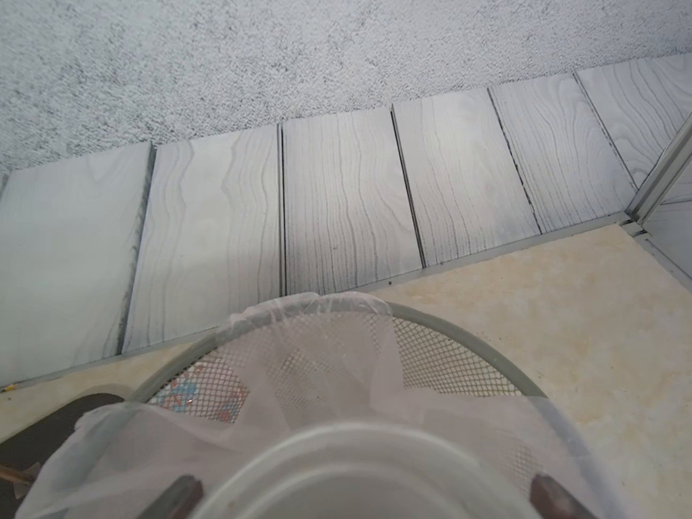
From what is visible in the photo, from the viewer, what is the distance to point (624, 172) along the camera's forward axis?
569 mm

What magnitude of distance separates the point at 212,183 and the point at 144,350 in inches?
8.41

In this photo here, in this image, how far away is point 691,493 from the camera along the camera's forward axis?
0.360m

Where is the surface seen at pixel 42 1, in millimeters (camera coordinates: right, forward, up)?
(-231, 294, 183)

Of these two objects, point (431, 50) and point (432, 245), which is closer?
point (431, 50)

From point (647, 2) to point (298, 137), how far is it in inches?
16.33

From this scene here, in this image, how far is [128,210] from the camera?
419 mm

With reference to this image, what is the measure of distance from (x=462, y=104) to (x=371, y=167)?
12.4 cm

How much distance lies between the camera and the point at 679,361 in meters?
0.459

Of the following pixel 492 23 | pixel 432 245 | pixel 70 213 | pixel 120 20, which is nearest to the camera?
pixel 120 20

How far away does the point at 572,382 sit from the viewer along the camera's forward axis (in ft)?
1.450

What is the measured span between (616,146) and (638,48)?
126 millimetres

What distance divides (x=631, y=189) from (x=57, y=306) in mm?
848

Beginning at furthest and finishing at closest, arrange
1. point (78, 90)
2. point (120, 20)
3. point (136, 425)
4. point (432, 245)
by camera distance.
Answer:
point (432, 245), point (78, 90), point (120, 20), point (136, 425)

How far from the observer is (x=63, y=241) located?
41.6 centimetres

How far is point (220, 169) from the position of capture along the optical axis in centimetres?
41.5

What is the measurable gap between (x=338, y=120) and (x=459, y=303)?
288 millimetres

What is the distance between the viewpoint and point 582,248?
1.938ft

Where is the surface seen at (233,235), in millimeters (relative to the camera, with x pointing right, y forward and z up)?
(-133, 434, 25)

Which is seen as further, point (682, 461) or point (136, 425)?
point (682, 461)

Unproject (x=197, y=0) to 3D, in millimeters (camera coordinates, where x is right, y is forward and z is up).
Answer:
(-118, 304, 193)

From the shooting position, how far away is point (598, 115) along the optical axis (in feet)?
1.605

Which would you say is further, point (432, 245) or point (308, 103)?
point (432, 245)
